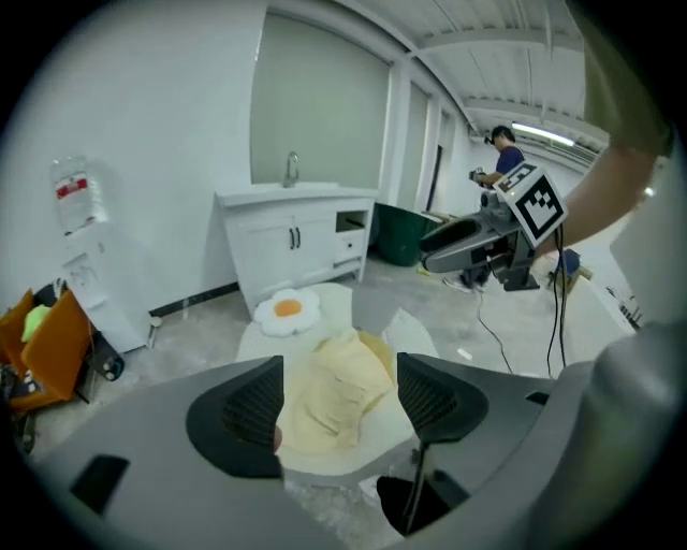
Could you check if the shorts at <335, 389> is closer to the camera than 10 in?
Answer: No.
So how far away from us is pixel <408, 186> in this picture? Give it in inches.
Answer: About 88.6 in.
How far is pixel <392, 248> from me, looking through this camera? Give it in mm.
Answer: About 1665 mm.
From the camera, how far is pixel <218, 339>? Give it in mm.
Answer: About 837 mm.
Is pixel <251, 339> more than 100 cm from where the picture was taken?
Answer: No.
